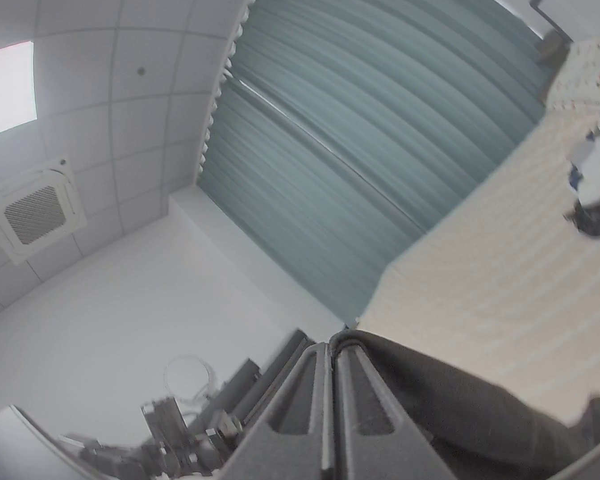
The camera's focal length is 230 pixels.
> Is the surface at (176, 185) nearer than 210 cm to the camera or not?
No
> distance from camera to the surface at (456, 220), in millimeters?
Roughly 1144 mm
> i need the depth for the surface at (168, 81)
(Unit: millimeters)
Roughly 1736 mm
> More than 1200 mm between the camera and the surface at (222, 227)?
Yes
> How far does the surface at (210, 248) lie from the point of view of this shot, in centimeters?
Roughly 289.3 cm
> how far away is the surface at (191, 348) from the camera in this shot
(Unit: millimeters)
Roughly 2342 mm
